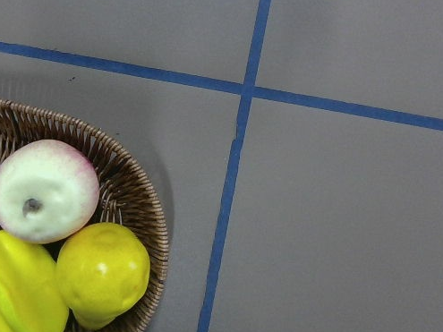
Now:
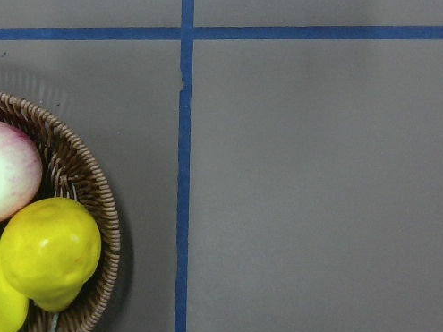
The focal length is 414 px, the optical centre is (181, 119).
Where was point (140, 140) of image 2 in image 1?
[189, 178]
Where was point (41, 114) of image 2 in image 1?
[114, 146]
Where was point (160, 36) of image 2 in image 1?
[223, 88]
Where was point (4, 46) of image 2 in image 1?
[73, 72]
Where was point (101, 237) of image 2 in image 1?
[150, 266]
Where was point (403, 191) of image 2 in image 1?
[410, 256]
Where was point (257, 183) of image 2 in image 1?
[288, 232]
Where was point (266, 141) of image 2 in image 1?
[302, 196]
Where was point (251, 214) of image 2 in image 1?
[278, 259]
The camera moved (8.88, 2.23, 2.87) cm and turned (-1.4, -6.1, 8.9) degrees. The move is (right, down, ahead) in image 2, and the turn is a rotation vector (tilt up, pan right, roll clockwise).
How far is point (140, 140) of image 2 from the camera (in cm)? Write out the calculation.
Same point in image 1: (189, 178)
Lens distortion: small
Without the rotation = (189, 178) rotated by (1.4, 6.1, -8.9) degrees = (241, 163)
Parallax in x = 241 - 140 = 101 px
Pixels from centre = 241 - 181 = 60 px
Depth = (focal length * move right - pixels from centre * move ahead) / parallax = (414 * 8.88 - 60 * 2.87) / 101 = (3676.32 - 172.2) / 101 = 3504.12 / 101 = 34.7 cm
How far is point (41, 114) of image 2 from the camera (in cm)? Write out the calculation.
Same point in image 1: (114, 146)
Lens distortion: small
Without the rotation = (114, 146) rotated by (1.4, 6.1, -8.9) degrees = (163, 142)
Parallax in x = 163 - 41 = 122 px
Pixels from centre = 163 - 181 = -18 px
Depth = (focal length * move right - pixels from centre * move ahead) / parallax = (414 * 8.88 - (-18) * 2.87) / 122 = (3676.32 - (-51.66)) / 122 = 3727.98 / 122 = 30.6 cm
